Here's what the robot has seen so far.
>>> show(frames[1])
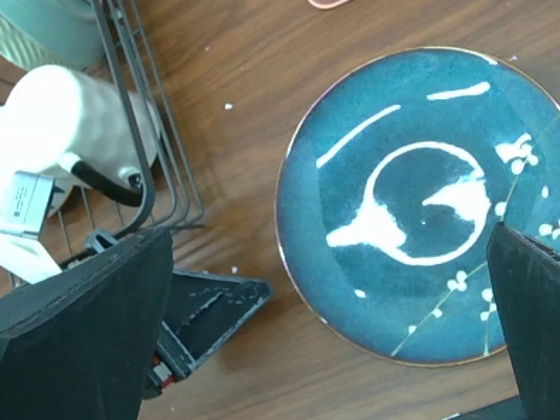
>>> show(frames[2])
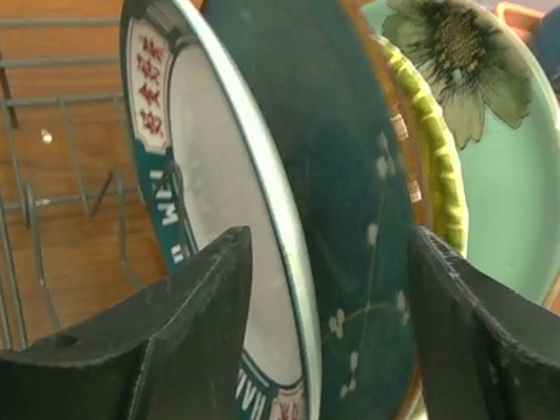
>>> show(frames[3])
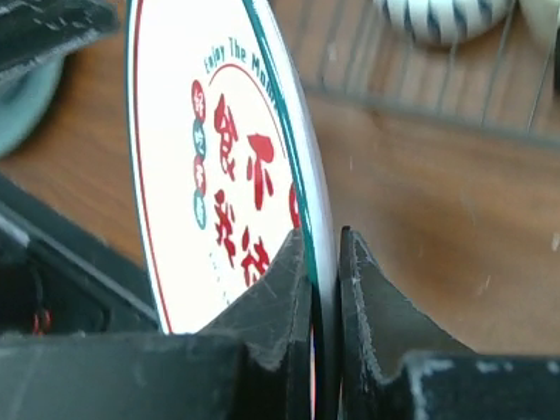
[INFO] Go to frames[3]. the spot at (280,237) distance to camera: 174 mm
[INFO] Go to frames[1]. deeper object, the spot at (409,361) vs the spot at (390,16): the spot at (390,16)
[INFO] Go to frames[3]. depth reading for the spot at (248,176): 188 mm
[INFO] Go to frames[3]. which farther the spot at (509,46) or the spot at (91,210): the spot at (91,210)
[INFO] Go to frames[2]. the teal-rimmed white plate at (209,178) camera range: 237 mm
